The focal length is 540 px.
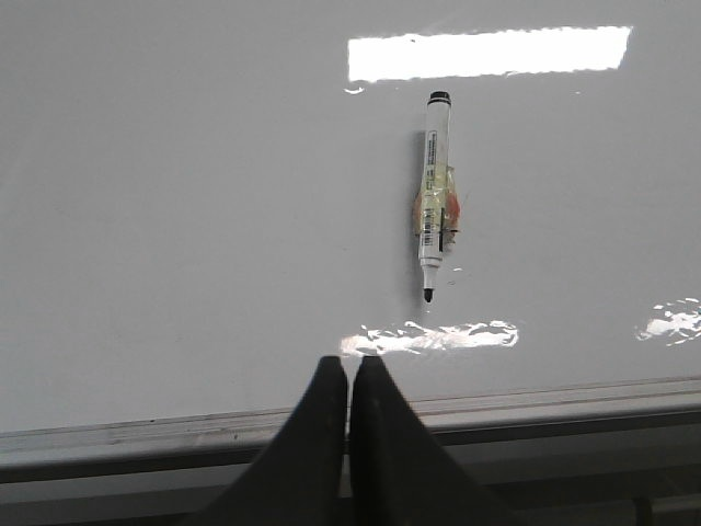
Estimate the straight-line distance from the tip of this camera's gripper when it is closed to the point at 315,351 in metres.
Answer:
0.22

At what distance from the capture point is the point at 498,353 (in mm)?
337

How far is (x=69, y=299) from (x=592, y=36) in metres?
0.40

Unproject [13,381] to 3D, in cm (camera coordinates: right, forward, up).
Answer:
(-19.2, 31.1, -8.0)

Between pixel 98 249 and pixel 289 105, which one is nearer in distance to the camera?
pixel 98 249

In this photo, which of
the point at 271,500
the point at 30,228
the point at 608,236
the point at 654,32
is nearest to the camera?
the point at 271,500

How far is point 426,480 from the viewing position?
0.233 feet

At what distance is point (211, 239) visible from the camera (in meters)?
0.34

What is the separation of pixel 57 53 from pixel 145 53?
5.7 cm

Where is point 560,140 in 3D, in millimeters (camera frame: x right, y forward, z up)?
(146, 378, 70)

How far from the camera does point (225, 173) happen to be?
35.3 centimetres

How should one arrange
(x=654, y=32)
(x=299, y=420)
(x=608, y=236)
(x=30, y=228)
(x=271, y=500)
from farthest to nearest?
(x=654, y=32), (x=608, y=236), (x=30, y=228), (x=299, y=420), (x=271, y=500)

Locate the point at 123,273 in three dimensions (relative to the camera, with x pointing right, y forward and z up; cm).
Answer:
(-13.9, 33.1, -2.0)

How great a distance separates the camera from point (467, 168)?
1.208ft

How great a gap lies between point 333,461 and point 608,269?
328mm

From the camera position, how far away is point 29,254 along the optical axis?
1.080 ft

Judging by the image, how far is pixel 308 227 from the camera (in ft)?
1.14

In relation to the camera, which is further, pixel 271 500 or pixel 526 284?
pixel 526 284

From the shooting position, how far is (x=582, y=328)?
0.34 metres

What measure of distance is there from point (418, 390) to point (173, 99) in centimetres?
24.7

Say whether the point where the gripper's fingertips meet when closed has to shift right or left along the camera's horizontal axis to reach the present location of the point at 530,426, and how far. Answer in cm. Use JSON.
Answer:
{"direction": "right", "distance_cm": 10.7}

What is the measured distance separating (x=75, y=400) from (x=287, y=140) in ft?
0.66

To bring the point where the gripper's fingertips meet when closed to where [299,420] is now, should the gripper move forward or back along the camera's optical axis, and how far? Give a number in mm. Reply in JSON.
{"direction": "back", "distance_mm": 29}

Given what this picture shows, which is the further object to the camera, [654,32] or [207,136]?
[654,32]

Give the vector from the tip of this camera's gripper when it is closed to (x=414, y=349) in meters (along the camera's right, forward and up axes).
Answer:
(0.040, 0.217, -0.034)

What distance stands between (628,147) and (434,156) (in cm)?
14.8

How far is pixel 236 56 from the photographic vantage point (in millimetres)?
375
